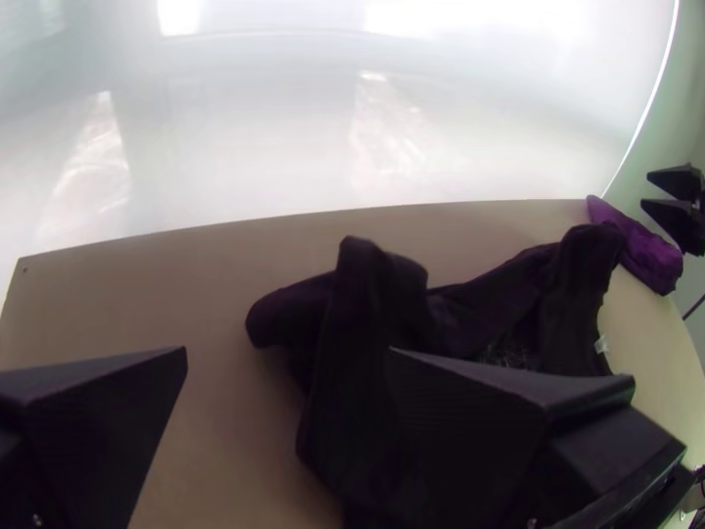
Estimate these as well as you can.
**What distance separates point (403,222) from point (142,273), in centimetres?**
33.7 centimetres

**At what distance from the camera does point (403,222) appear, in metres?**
0.456 metres

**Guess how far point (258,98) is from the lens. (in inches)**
15.9 inches

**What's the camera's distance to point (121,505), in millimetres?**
53 millimetres

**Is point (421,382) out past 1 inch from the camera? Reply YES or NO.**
YES

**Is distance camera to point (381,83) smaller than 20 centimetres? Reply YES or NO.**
NO

